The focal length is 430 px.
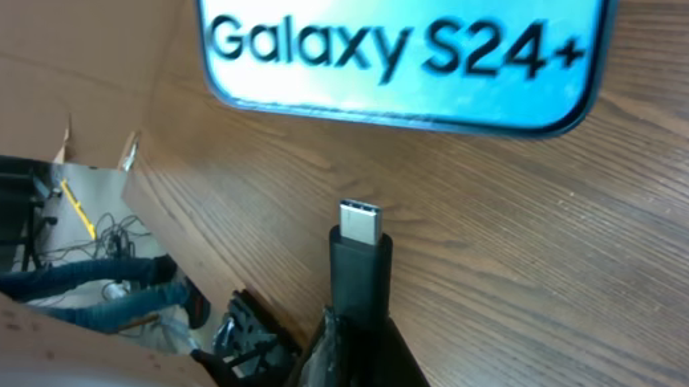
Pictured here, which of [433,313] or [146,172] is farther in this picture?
[146,172]

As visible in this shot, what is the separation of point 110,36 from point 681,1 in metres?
0.764

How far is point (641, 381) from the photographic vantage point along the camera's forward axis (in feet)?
0.965

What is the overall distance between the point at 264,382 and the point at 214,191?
0.303 meters

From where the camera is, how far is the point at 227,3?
0.083m

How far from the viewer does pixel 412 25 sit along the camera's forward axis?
0.231 ft

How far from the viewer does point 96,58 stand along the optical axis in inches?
28.19

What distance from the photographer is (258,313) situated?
53.5 cm

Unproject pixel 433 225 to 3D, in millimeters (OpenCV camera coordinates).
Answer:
(86, 31, 409)

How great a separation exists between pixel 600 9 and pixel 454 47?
0.070 ft

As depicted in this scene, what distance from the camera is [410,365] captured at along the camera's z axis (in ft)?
0.231

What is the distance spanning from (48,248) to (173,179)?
11.481 ft

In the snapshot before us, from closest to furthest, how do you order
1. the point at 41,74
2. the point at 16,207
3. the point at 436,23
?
the point at 436,23
the point at 41,74
the point at 16,207

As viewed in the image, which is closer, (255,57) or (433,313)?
(255,57)

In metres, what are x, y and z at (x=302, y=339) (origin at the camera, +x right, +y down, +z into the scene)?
(-0.048, 0.169, 0.507)

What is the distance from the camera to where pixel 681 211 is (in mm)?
286

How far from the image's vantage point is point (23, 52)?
65.4 cm

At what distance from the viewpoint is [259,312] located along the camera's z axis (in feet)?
1.772

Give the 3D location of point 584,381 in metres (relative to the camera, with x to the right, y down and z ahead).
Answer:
(0.182, 0.142, 0.317)

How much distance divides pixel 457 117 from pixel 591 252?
0.307 metres

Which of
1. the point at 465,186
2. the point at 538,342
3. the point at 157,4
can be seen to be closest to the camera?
the point at 538,342

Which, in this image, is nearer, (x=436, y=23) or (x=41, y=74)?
(x=436, y=23)

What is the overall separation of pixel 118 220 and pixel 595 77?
312.0 cm
